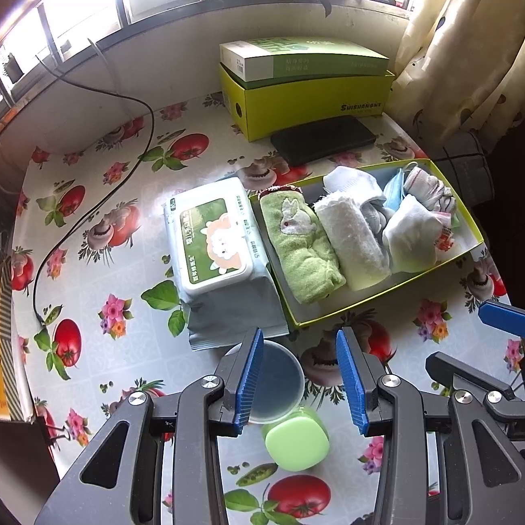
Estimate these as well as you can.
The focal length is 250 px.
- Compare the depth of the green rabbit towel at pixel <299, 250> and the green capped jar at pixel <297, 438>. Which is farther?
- The green rabbit towel lies farther out.
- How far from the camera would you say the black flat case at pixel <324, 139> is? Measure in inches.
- About 13.6 in from the camera.
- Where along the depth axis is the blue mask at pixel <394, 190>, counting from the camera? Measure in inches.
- Approximately 11.6 in.
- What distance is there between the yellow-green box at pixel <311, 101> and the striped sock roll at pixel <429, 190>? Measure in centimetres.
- That's roughly 22.1 cm.
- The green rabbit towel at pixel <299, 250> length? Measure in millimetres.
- Estimated 111 mm.
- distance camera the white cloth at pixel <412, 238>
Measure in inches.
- Close to 9.4 in.
